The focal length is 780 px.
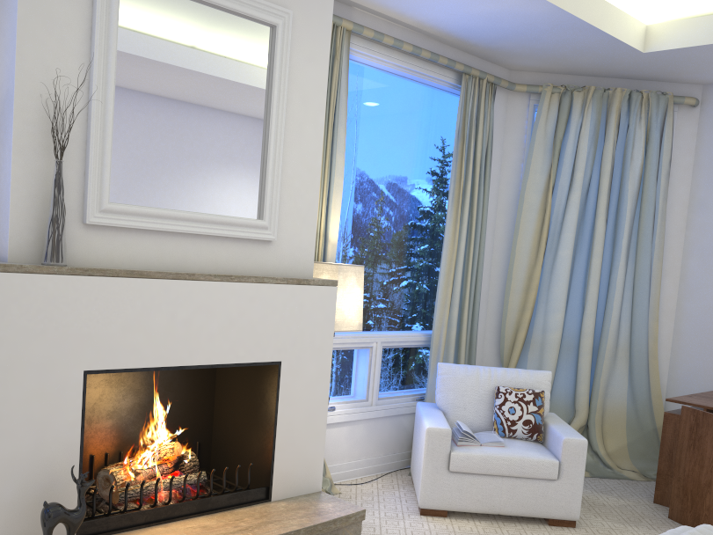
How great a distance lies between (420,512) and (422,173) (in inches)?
77.9

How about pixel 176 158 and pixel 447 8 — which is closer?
pixel 176 158

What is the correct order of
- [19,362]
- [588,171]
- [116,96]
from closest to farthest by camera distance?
[19,362]
[116,96]
[588,171]

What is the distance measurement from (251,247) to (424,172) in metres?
1.73

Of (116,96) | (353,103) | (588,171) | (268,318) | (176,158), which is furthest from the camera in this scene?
(588,171)

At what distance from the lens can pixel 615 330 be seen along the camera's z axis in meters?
4.95

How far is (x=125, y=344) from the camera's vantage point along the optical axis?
2.76m

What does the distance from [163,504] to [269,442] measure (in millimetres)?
518

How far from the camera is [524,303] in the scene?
16.4 feet

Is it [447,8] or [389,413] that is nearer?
[447,8]

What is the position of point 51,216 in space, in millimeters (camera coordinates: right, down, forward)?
(-1001, -167, 2578)

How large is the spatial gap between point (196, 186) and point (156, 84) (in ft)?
1.29

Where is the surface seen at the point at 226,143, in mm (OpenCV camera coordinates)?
(-512, -484, 3116)

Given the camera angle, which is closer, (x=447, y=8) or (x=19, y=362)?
(x=19, y=362)

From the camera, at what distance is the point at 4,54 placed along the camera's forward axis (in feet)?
8.57

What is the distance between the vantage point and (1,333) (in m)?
2.45

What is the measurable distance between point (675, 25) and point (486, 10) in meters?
1.15

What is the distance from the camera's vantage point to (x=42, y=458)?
257 cm

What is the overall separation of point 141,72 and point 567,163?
300 centimetres

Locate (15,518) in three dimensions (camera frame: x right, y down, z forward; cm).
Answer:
(-112, 83, 251)

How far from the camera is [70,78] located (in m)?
2.68

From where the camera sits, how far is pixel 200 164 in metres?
3.04

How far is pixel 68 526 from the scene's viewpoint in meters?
2.49
